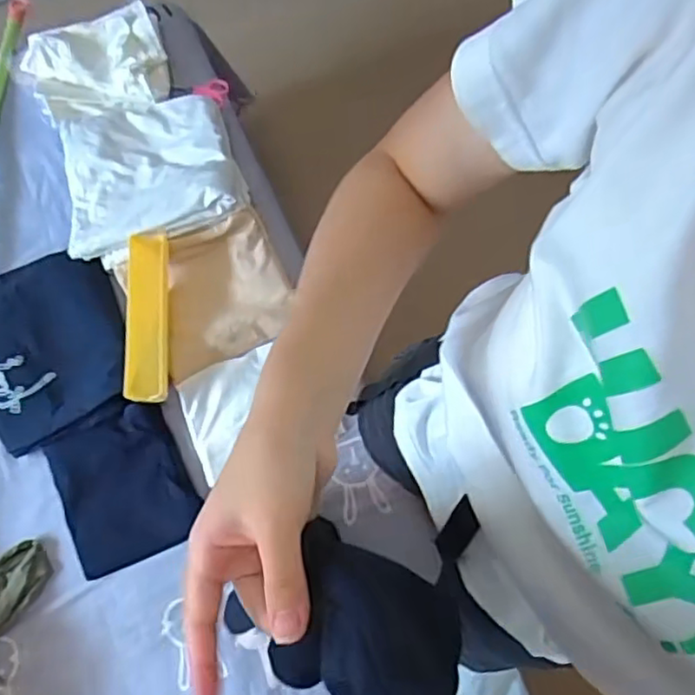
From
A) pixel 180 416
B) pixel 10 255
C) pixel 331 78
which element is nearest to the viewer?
pixel 180 416

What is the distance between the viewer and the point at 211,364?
1003 millimetres

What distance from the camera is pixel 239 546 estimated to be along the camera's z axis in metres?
0.311

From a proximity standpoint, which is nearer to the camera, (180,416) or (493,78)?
(493,78)

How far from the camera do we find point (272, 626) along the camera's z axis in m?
0.280

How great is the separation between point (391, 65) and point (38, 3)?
0.917 metres

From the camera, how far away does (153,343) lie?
0.978 m

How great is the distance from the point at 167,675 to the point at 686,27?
0.946m

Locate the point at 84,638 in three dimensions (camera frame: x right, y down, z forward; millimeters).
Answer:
(-381, 421, 909)

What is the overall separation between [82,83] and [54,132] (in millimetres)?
93

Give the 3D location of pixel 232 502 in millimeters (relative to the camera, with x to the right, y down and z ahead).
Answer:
(-55, 75, 309)

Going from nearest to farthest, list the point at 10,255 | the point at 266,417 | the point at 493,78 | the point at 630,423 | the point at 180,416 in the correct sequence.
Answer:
the point at 630,423 → the point at 493,78 → the point at 266,417 → the point at 180,416 → the point at 10,255

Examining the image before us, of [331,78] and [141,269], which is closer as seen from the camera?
[141,269]

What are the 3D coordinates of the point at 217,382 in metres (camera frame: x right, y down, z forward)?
(-0.199, 0.055, 1.001)

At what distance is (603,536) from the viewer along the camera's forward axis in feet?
0.986

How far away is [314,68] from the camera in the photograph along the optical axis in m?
1.796

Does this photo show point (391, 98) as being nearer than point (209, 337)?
No

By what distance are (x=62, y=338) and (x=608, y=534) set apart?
2.967 ft

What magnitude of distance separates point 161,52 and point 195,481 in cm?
71.4

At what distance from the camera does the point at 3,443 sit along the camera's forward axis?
96.7cm

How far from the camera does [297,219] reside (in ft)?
6.520

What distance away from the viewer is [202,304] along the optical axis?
3.348 feet

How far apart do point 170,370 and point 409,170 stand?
0.661 metres
